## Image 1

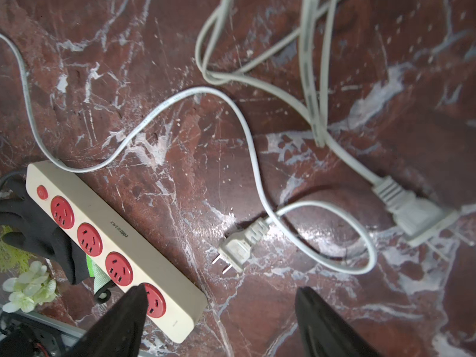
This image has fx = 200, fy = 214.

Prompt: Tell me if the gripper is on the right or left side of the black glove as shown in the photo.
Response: Right.

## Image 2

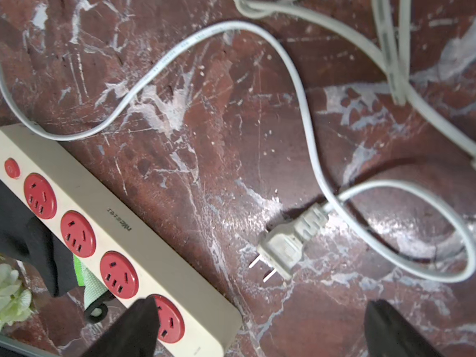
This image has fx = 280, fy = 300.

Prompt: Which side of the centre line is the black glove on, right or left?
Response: Left.

